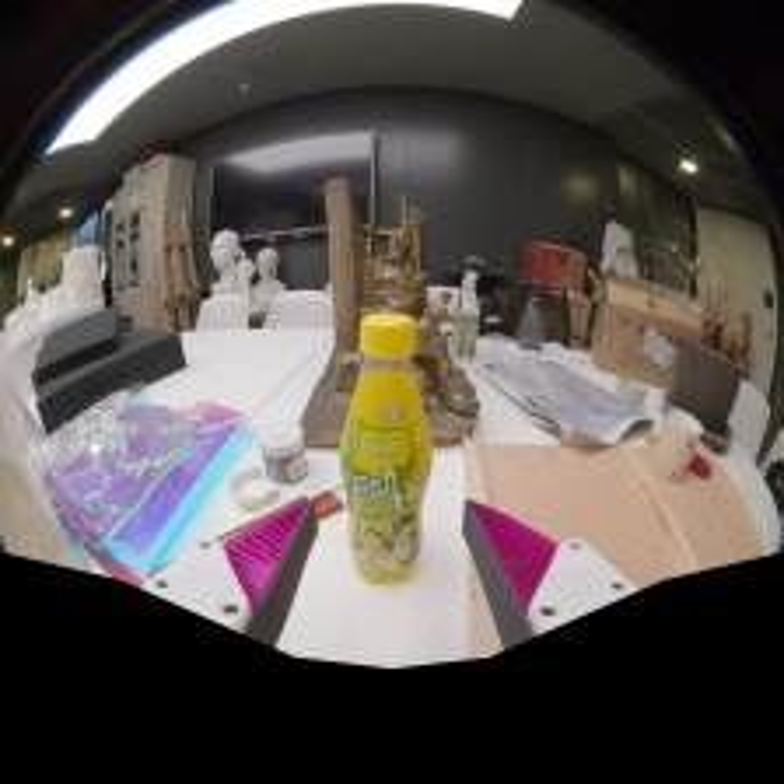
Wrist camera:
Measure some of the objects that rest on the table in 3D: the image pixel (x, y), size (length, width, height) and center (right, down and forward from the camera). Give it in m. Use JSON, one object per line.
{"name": "white bracelet", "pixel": [236, 484], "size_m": [0.067, 0.055, 0.018], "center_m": [-0.172, 0.118, 0.330]}

